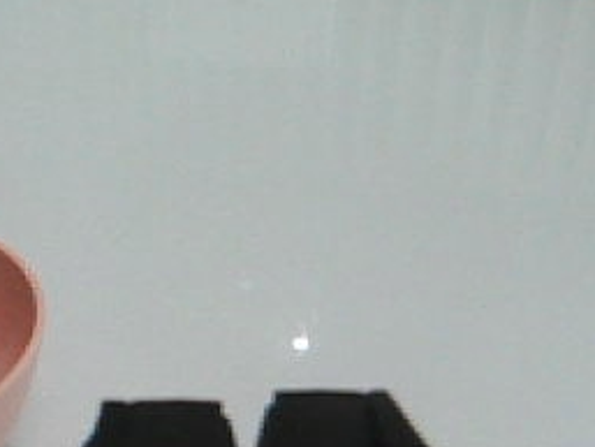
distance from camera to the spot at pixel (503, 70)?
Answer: 27.6 inches
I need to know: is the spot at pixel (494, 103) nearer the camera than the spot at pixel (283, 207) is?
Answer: no
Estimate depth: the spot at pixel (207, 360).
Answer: 16.7 inches
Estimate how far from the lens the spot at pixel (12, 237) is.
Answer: 19.3 inches
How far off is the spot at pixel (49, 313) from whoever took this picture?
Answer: 17.4 inches
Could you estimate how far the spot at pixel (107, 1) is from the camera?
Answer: 30.0 inches
